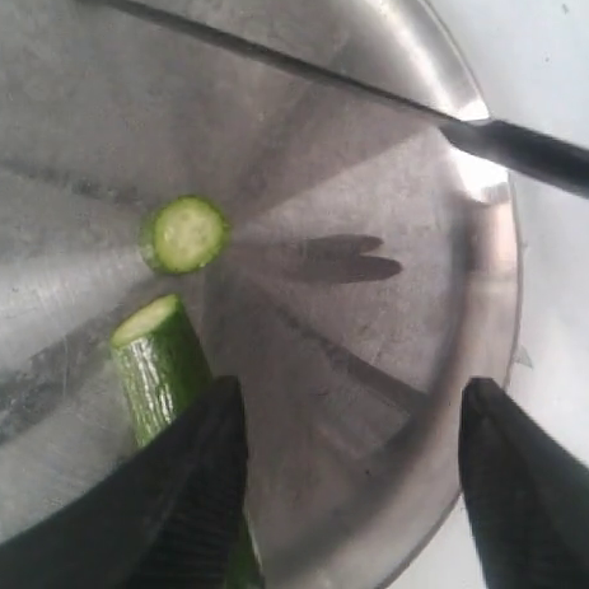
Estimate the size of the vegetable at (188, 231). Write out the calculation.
Actual size ~ 2.8 cm
Edge pixels: (145, 261), (220, 211)
Size in the image = sqrt((220 - 145)**2 + (261 - 211)**2) = 90 px
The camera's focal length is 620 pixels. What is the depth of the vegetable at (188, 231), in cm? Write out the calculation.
Depth = focal length * actual size / size in the image = 620 * 2.8 / 90 = 19.3 cm
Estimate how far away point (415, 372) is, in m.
0.235
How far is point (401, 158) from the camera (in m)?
0.248
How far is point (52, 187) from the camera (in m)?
0.184
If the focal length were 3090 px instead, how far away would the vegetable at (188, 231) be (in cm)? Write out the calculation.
Depth = focal length * actual size / size in the image = 3090 * 2.8 / 90 = 96.1 cm
